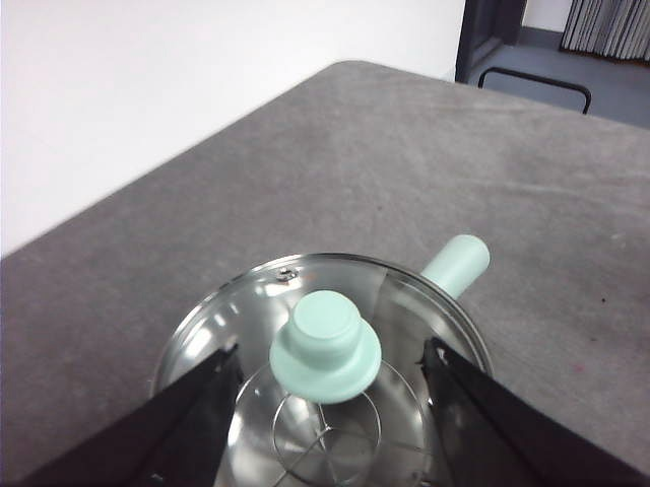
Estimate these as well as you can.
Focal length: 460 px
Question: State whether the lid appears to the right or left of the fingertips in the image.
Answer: Left.

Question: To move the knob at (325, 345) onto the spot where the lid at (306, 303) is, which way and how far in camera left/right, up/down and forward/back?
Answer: Left: 9 mm, up: 15 mm, forward: 12 mm.

